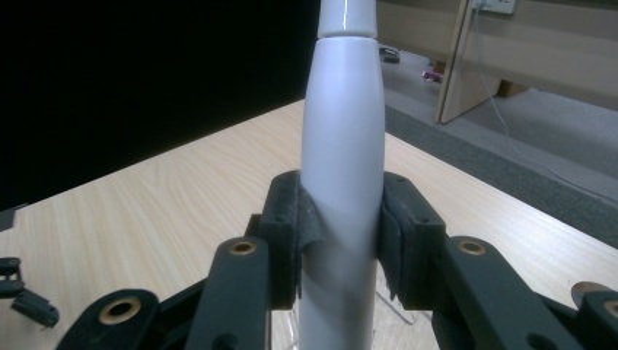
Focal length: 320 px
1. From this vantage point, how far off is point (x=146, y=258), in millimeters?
Somewhere near 366 millimeters.
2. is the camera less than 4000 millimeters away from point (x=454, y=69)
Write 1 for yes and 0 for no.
1
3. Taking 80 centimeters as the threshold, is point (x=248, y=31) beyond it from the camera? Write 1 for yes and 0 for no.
0
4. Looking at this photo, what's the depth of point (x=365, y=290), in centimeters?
I'd estimate 9.2 centimeters.
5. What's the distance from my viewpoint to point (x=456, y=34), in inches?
The camera is 62.5 inches from point (x=456, y=34).
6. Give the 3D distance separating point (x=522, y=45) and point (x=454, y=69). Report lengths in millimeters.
Around 319 millimeters, point to point.
